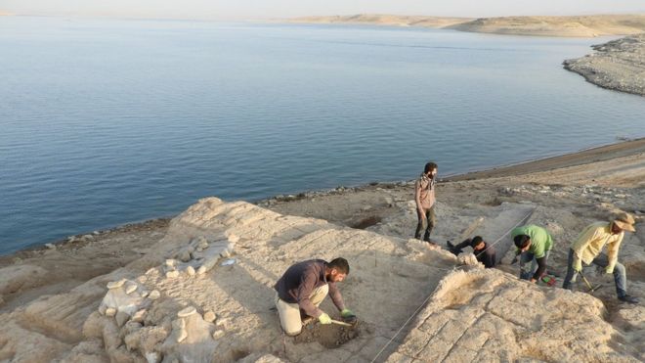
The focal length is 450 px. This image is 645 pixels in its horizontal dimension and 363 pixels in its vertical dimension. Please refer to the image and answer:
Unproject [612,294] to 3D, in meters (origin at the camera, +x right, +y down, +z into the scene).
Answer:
(5.60, 2.19, 8.67)

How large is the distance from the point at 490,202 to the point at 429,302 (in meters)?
11.7

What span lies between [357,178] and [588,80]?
4220cm

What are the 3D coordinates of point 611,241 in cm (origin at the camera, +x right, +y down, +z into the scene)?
(519, 107, 805)

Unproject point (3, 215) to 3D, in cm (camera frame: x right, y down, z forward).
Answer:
(-1391, 149, 1955)

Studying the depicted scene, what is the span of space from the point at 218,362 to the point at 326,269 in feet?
7.24

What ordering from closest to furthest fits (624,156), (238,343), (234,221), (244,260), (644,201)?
1. (238,343)
2. (244,260)
3. (234,221)
4. (644,201)
5. (624,156)

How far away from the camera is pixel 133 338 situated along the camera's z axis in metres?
7.48

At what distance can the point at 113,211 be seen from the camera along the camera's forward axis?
20.6 metres

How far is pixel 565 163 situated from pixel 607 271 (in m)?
19.7

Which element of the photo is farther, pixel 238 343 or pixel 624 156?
pixel 624 156

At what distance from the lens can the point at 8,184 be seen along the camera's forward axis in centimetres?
2175

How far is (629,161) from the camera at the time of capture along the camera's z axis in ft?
75.7

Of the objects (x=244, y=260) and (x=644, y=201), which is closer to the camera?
(x=244, y=260)

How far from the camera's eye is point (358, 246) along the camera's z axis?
32.1ft

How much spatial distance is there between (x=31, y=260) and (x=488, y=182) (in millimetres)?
19146

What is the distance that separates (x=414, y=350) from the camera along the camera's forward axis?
251 inches

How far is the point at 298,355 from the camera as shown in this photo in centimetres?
679

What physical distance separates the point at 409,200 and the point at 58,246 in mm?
14431

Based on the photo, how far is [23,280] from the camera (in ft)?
41.2

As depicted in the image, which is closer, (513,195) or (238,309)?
(238,309)

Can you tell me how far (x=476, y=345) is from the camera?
6.45 metres

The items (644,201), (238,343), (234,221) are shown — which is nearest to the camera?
(238,343)
